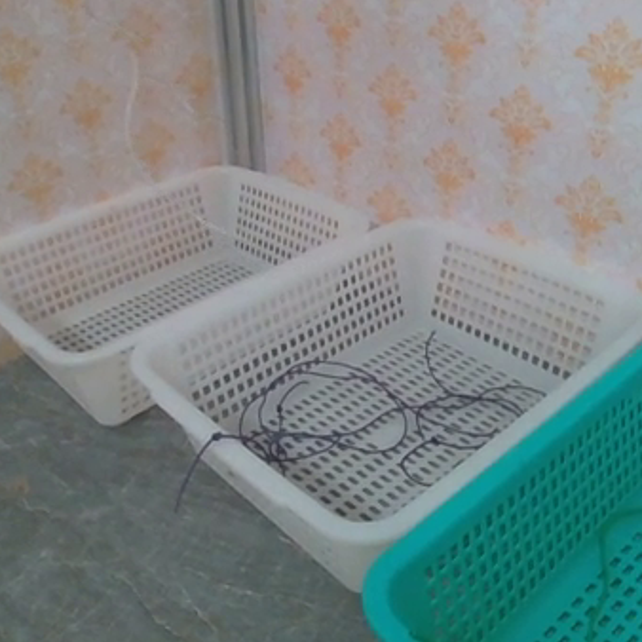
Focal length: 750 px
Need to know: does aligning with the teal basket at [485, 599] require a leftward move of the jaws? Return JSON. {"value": false}
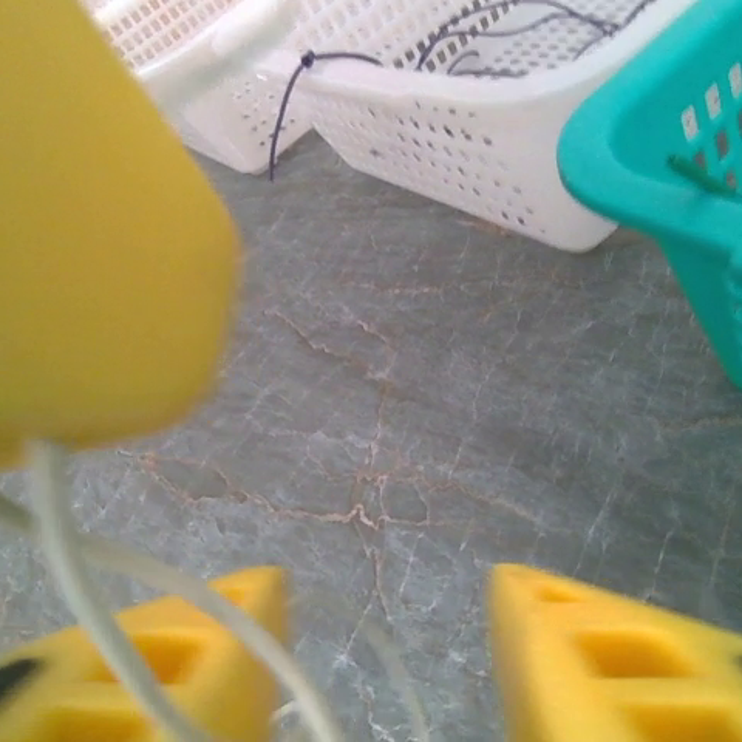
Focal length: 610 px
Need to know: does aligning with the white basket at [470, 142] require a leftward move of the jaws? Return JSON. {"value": false}
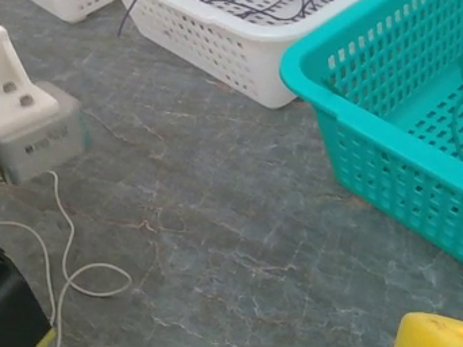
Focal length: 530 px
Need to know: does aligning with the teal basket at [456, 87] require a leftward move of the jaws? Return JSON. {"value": false}
